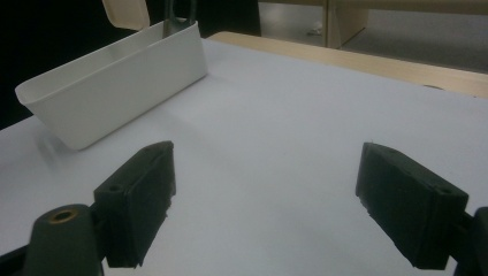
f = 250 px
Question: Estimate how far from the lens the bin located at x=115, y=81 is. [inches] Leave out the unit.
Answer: 14.1

